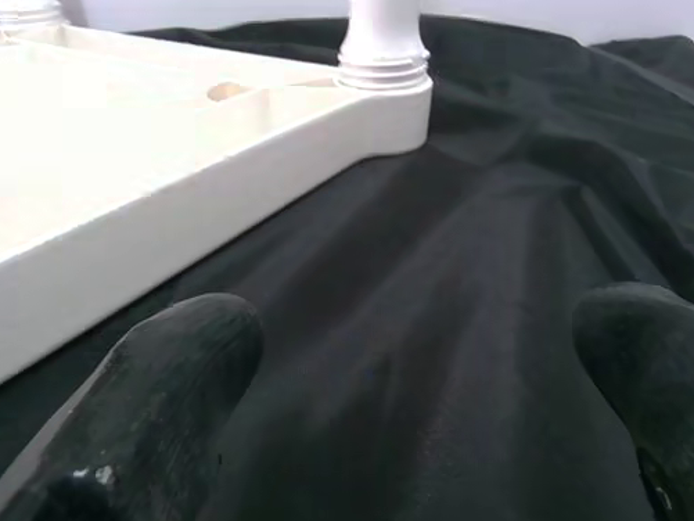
the spot at pixel (x=435, y=270) ↔ the corner leg located at (x=385, y=2) distance	6in
depth at the corner leg located at (x=385, y=2)	11in
the spot at pixel (x=495, y=298) depth (from camera)	9in
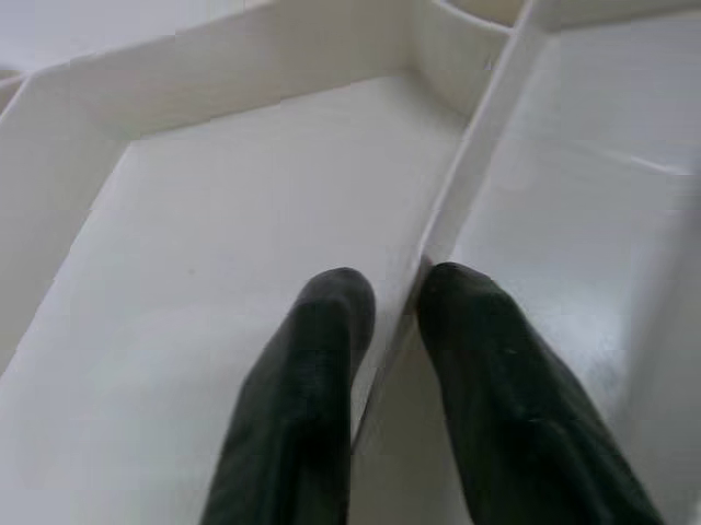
the spot at pixel (x=458, y=224) ↔ the spot at pixel (x=313, y=383) distance	3in
depth at the spot at pixel (x=458, y=224)	5in
the spot at pixel (x=349, y=74) depth (from camera)	6in
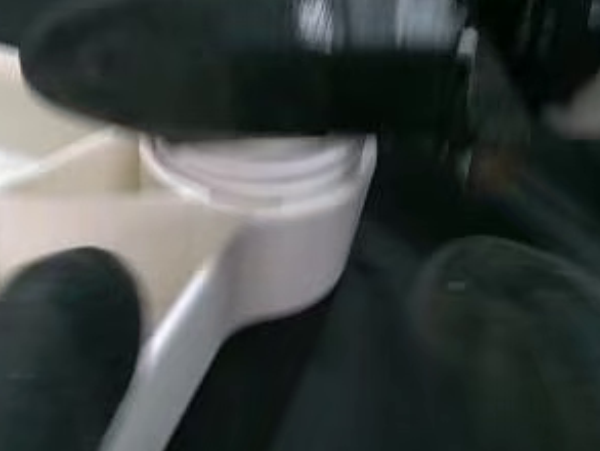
the corner socket located at (x=254, y=187) ↔ the spot at pixel (x=13, y=435) distance	4in
depth at the spot at pixel (x=437, y=7)	5in
the corner socket located at (x=254, y=187) depth (from camera)	7in
